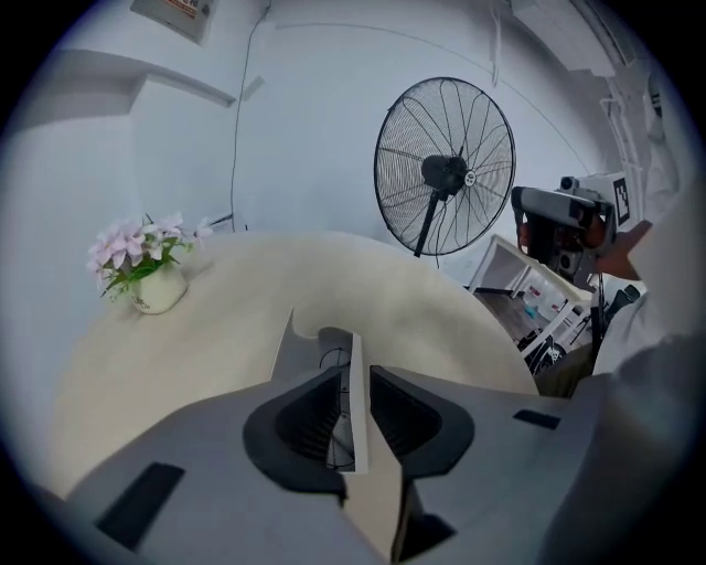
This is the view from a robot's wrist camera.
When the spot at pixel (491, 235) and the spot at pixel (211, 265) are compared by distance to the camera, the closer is the spot at pixel (211, 265).
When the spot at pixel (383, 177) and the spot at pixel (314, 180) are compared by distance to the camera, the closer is the spot at pixel (383, 177).
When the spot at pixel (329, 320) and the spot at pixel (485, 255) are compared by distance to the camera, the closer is the spot at pixel (329, 320).
